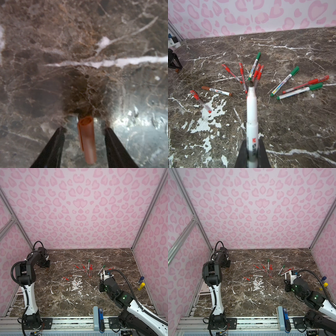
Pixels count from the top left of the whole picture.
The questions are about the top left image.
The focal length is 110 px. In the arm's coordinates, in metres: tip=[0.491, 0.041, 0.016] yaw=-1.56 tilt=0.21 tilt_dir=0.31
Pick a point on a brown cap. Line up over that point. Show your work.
Brown cap: pixel (87, 141)
Going straight down, the gripper lands at: (82, 134)
Offset right in the image ≈ 0.004 m
Offset up in the image ≈ -0.001 m
Image right, in the arm's axes = (cos(yaw), sin(yaw)) = (cos(-1.56), sin(-1.56)) = (0.011, -1.000)
Image up, in the arm's axes = (-sin(yaw), cos(yaw)) = (1.000, 0.011)
Move = offset right × image right + offset up × image up = 0.004 × (0.011, -1.000) + (-0.001) × (1.000, 0.011) = (-0.001, -0.004) m
Goal = tip + move = (0.491, 0.041) + (-0.001, -0.004) = (0.490, 0.037) m
Distance to move = √((-0.001)² + (-0.004)²) = 0.004 m
Lined up already (within 0.02 m)? 0.004 < 0.02, so yes
